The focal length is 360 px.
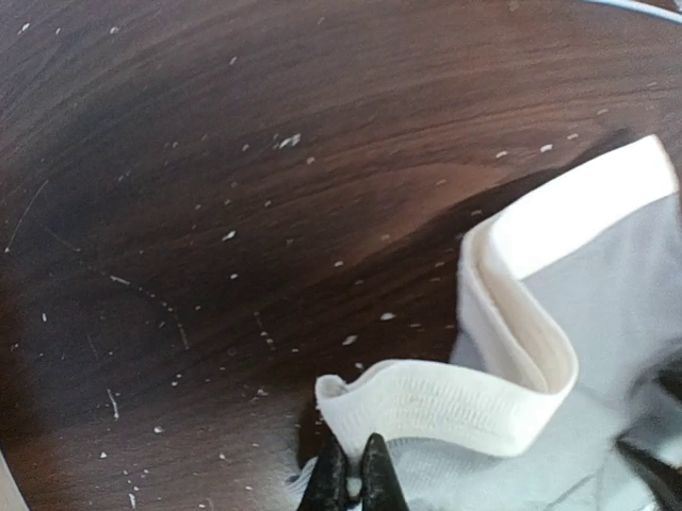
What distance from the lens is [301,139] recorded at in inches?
6.11

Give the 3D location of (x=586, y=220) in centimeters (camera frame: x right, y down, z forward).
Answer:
(11.7, -2.2, 15.1)

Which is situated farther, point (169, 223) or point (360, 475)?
point (169, 223)

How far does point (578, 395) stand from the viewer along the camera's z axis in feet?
0.477

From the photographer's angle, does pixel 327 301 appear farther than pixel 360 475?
Yes

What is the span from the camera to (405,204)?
154mm

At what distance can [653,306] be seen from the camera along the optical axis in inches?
5.85

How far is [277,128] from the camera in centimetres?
15.5

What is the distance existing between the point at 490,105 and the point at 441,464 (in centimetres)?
17.3

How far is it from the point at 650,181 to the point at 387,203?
0.154m

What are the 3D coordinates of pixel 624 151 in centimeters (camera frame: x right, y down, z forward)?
(14.9, -6.2, 14.9)

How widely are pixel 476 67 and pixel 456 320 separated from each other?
0.130 meters

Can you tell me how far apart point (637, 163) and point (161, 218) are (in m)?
0.249

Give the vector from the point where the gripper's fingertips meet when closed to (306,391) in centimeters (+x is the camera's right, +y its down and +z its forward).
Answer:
(-2.0, 0.2, 5.4)

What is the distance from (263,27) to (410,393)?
0.615 ft

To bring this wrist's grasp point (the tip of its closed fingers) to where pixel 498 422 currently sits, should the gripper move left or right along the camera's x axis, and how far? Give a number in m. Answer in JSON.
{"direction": "right", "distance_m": 0.043}

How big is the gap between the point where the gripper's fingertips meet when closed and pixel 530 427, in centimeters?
5.5

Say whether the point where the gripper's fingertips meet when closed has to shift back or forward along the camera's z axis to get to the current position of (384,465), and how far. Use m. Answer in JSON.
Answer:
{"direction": "back", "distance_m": 0.019}

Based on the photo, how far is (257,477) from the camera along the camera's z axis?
144 millimetres

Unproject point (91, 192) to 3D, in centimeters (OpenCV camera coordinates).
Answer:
(-13.6, -3.9, 15.1)

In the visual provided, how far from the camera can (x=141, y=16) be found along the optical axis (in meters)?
0.160

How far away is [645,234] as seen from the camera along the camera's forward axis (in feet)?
0.496

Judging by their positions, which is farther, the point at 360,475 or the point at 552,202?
the point at 552,202

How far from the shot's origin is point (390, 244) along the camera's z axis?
153mm

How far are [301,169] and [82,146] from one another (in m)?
0.129
